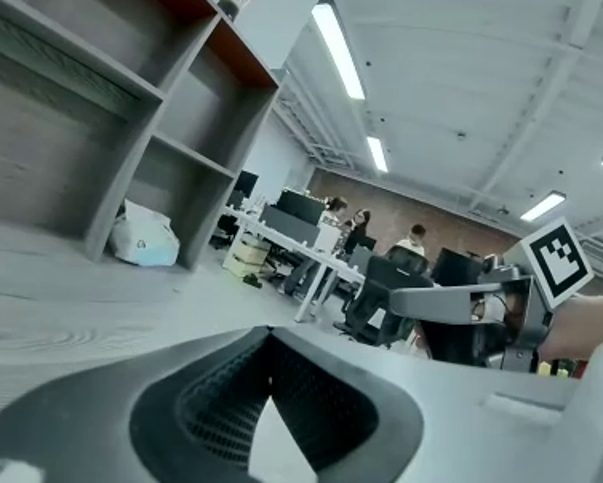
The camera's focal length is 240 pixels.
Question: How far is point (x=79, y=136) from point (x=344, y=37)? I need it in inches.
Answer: 80.9 inches

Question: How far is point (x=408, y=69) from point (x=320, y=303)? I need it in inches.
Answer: 113.0 inches

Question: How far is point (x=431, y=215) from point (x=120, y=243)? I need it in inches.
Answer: 196.5 inches

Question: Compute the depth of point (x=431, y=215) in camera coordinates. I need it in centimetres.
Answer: 445.9 centimetres

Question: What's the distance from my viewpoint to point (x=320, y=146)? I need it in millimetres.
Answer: 4586 millimetres

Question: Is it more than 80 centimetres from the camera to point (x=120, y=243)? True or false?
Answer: False

